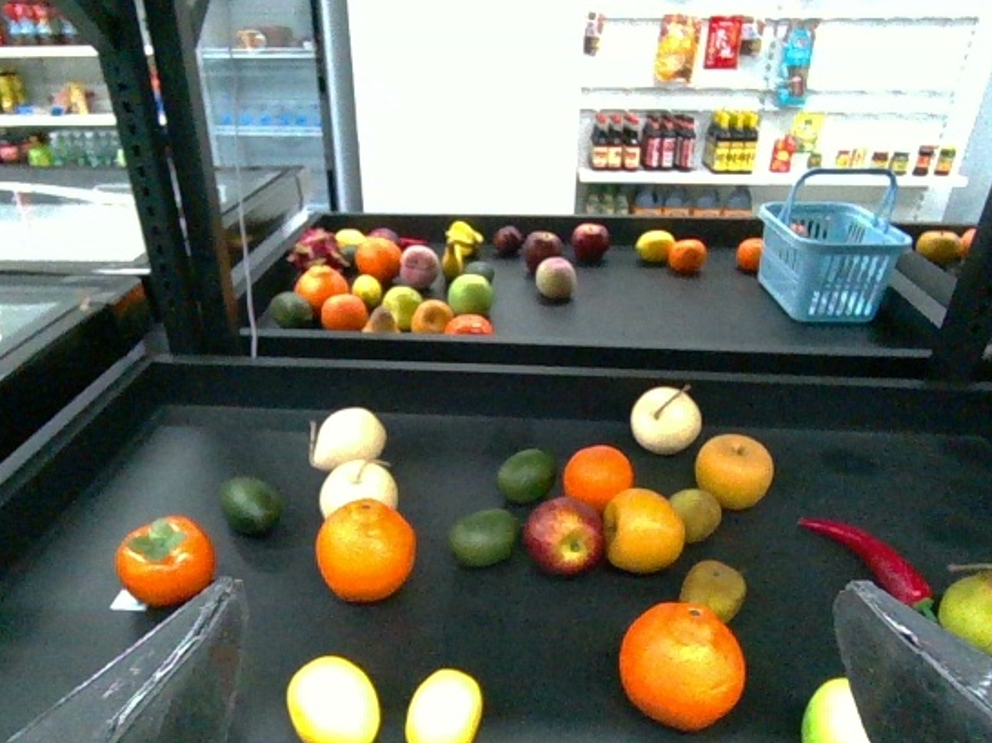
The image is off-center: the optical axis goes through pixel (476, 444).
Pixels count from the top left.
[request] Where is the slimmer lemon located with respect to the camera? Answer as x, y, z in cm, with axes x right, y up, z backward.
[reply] (-2.4, -20.9, -55.1)
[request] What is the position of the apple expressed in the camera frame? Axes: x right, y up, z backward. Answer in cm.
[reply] (8.9, -9.0, -71.8)
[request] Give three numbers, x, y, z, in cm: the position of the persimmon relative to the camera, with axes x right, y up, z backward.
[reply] (-29.3, -11.1, -67.9)
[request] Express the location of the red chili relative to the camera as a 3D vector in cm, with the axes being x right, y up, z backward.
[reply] (41.5, -11.5, -74.4)
